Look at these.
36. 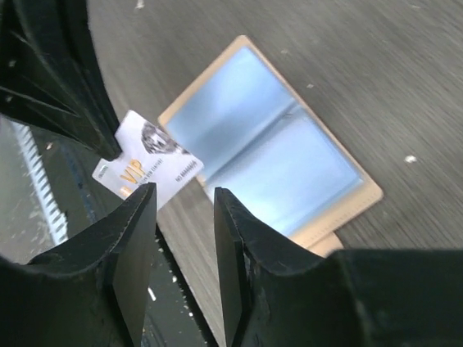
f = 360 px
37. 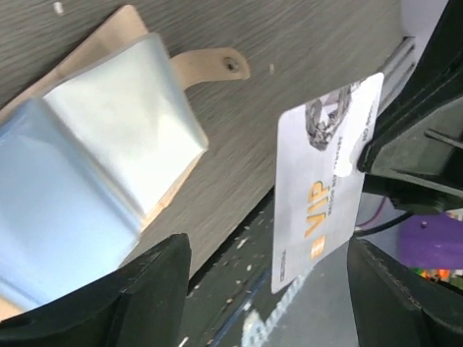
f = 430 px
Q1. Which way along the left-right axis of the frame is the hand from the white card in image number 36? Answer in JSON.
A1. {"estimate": "right"}

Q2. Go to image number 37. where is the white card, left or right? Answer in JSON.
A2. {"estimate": "right"}

